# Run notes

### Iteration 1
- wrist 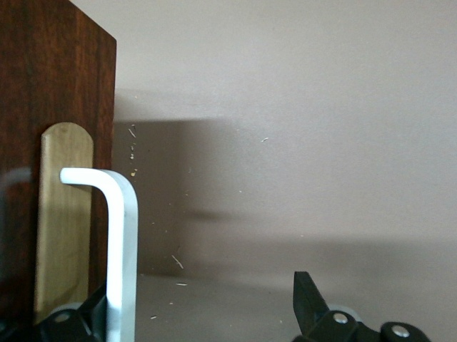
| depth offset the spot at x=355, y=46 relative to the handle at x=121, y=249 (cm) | 14 |
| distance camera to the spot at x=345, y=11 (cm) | 26 |
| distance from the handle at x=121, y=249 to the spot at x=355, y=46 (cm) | 26 |

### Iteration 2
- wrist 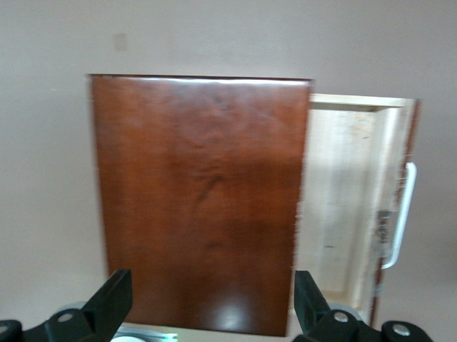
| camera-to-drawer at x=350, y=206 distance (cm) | 42 |
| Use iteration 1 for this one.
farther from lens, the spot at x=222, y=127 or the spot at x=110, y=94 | spot at x=222, y=127 |

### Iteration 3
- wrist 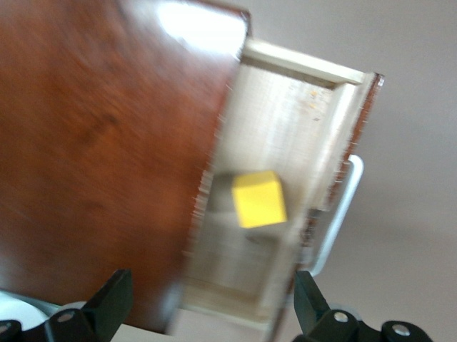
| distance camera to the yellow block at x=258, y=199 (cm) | 30 |
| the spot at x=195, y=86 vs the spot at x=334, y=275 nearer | spot at x=195, y=86 |
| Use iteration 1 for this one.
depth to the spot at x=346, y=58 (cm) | 26 |
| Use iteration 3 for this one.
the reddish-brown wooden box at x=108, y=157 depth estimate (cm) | 26 |
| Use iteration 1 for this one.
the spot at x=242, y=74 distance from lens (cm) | 27 |
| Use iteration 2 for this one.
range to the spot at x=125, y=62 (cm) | 52 |
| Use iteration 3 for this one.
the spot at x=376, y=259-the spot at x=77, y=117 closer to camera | spot at x=77, y=117 |
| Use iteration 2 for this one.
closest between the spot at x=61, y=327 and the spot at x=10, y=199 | spot at x=61, y=327 |
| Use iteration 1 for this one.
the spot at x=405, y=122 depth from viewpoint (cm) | 24 |
